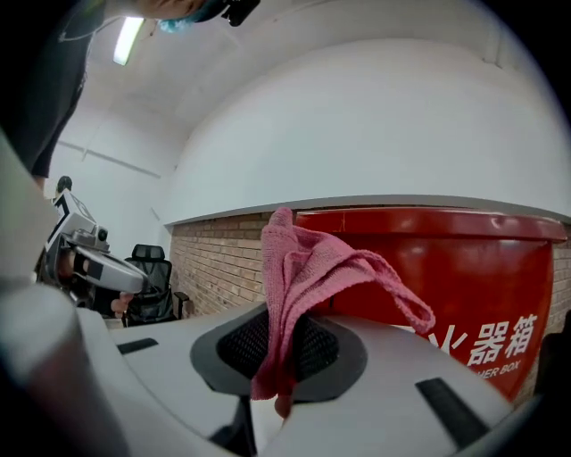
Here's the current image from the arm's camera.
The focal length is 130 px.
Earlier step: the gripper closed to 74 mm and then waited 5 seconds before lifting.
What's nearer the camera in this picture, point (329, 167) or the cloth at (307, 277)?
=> The cloth at (307, 277).
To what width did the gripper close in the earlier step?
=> The gripper closed to 74 mm.
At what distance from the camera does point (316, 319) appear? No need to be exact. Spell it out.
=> Three inches.
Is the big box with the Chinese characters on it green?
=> No, it's red.
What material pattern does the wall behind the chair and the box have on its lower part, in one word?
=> Brick
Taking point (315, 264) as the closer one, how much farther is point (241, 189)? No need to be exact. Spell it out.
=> Twenty-three inches.
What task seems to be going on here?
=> A gripper seems to be picking up or moving a piece of cloth.
